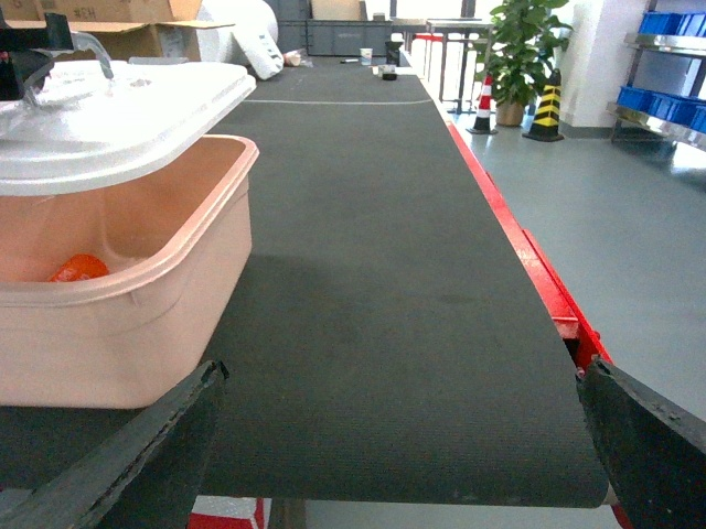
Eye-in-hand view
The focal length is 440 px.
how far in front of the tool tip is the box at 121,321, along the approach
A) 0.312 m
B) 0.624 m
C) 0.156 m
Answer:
C
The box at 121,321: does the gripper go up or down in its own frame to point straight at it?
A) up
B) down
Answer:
B
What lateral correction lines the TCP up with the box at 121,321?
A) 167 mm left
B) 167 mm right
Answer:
A
